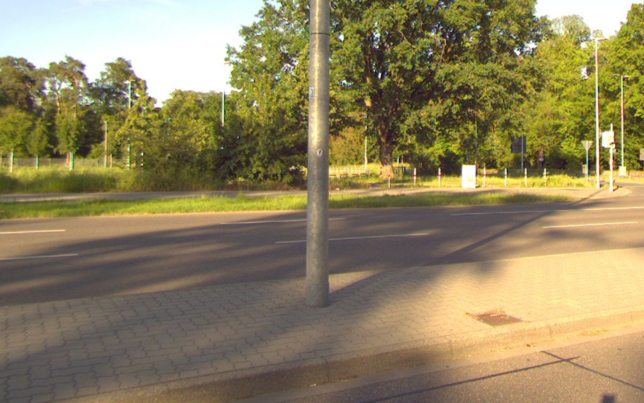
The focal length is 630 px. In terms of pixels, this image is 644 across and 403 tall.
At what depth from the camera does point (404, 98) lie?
46.6 metres

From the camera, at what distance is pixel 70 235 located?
35.8 ft

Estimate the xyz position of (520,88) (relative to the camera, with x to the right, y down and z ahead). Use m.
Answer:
(12.48, -6.79, 38.41)

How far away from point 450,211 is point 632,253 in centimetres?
748

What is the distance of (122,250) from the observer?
920cm

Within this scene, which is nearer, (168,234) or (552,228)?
(168,234)

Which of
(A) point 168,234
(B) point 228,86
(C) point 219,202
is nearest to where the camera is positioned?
(A) point 168,234

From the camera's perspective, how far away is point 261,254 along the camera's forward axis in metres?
8.75

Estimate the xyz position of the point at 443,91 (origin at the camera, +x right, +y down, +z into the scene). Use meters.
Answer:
(8.61, -7.45, 43.67)

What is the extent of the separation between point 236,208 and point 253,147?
10.2 m

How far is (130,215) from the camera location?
14882 millimetres

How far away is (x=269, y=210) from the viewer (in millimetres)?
16204

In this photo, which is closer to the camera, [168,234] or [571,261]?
[571,261]

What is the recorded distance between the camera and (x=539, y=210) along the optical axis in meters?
15.9

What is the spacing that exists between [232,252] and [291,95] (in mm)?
18912

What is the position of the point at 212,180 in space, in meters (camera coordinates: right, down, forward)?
(-4.43, -0.84, 26.23)

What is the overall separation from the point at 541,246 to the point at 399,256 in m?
2.45

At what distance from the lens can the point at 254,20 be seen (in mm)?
44583

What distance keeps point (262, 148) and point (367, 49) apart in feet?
61.5

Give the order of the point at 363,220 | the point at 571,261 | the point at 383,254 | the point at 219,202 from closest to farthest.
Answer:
the point at 571,261
the point at 383,254
the point at 363,220
the point at 219,202

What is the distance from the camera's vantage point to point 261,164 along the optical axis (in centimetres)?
2681

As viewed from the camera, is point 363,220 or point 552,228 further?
point 363,220

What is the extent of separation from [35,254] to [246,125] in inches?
722
